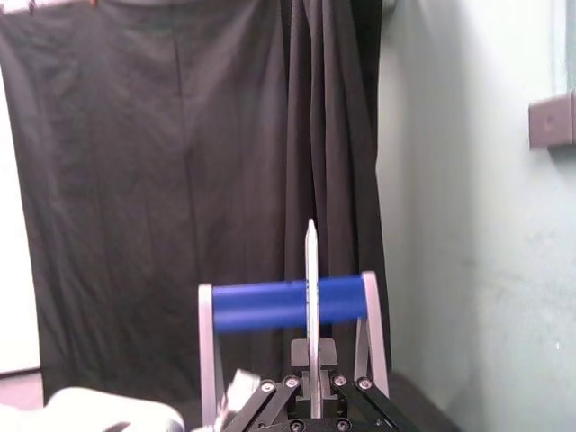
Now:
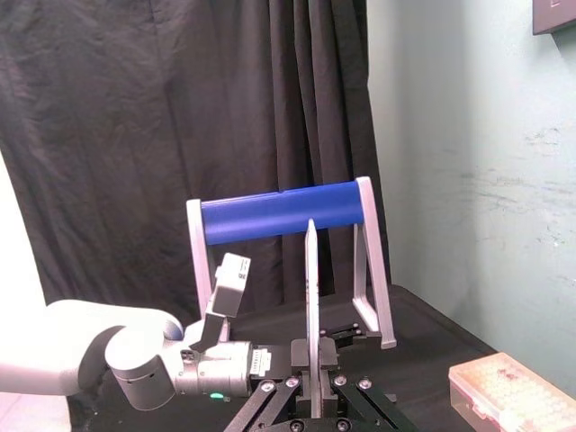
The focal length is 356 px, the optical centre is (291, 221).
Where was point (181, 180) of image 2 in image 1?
[190, 241]
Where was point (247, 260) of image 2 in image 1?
[258, 379]
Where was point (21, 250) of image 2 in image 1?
[24, 297]
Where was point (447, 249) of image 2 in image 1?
[449, 332]
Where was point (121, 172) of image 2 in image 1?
[133, 229]
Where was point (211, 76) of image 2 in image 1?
[229, 148]
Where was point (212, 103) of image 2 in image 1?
[228, 171]
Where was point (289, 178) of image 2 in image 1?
[296, 250]
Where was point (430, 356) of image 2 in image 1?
out of view
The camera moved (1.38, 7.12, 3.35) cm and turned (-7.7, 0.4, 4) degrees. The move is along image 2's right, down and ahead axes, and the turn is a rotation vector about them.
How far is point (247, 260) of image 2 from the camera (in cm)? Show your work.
Match in image 1: (258, 379)
Lens distortion: small
With the camera's turn undone = (258, 379) rotated by (7.7, -0.4, -4) degrees = (266, 327)
Disparity in y = 327 - 260 = 67 px
Pixels from centre = 327 - 221 = 106 px
Depth = (focal length · move down - pixels from centre · move ahead) / disparity = (356 · 7.12 - 106 · 3.35) / 67 = (2534.72 - 355.1) / 67 = 2179.62 / 67 = 32.5 cm
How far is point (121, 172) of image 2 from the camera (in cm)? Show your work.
Match in image 1: (133, 229)
Lens distortion: small
With the camera's turn undone = (133, 229) rotated by (7.7, -0.4, -4) degrees = (129, 192)
Disparity in y = 192 - 172 = 20 px
Pixels from centre = 192 - 221 = -29 px
Depth = (focal length · move down - pixels from centre · move ahead) / disparity = (356 · 7.12 - (-29) · 3.35) / 20 = (2534.72 - (-97.15)) / 20 = 2631.87 / 20 = 131.6 cm
